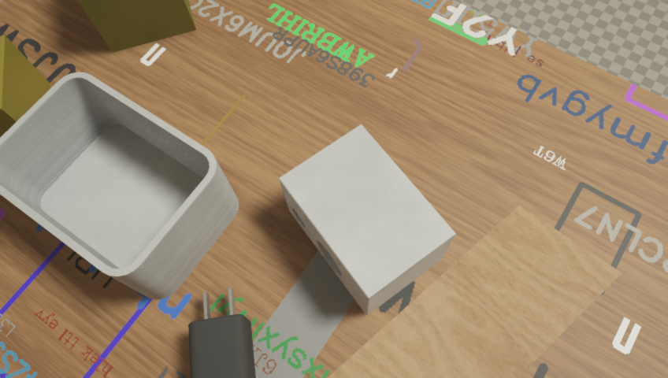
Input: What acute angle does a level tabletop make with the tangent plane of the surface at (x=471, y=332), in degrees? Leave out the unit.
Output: 20
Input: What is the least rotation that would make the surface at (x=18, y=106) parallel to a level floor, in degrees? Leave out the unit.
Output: 90
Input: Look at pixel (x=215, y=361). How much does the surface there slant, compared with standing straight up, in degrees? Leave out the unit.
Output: 90
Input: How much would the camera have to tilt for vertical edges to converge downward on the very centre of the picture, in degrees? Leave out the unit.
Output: 23
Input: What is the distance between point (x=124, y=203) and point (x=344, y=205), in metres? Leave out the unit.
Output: 0.133
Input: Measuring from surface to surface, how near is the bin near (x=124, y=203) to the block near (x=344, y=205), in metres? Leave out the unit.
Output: 0.029
